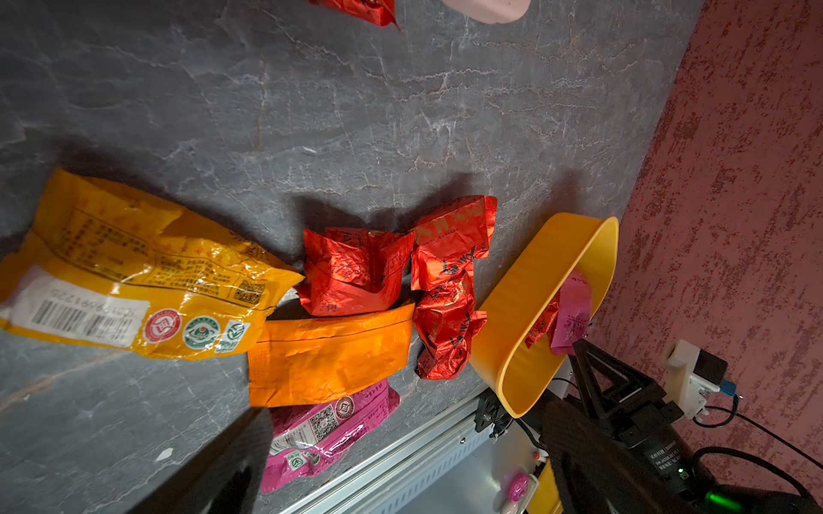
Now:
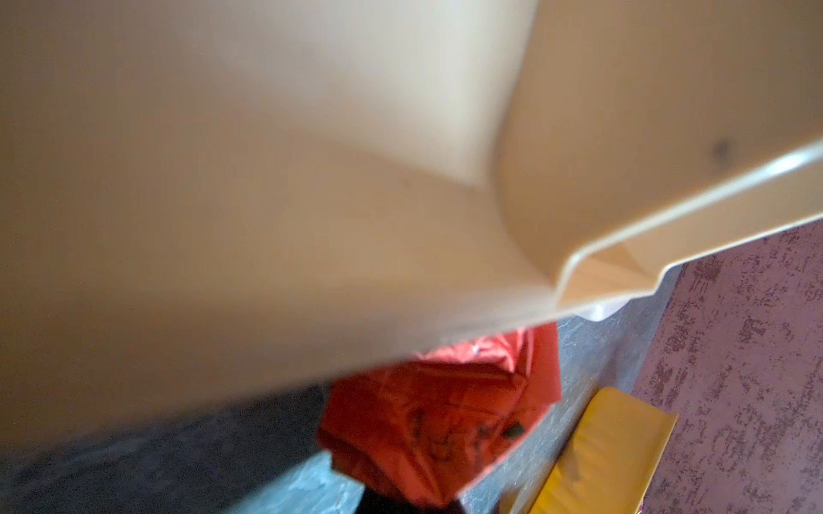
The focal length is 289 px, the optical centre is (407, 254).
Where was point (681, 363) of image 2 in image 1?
[657, 227]
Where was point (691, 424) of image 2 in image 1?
[663, 282]
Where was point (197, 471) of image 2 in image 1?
out of view
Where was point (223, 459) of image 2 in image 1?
out of view
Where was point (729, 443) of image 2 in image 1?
[696, 292]
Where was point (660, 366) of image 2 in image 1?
[638, 234]
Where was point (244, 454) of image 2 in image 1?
out of view
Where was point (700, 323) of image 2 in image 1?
[676, 183]
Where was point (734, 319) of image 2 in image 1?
[708, 173]
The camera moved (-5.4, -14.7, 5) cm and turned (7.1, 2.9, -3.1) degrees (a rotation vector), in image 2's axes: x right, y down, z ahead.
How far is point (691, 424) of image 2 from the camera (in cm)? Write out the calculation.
In image 1: (663, 282)
Lens distortion: small, but non-square pixels can throw off triangulation
Depth ≈ 53.8 cm
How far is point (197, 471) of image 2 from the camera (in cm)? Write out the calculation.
In image 1: out of view, so can't triangulate
Depth ≈ 6.4 cm
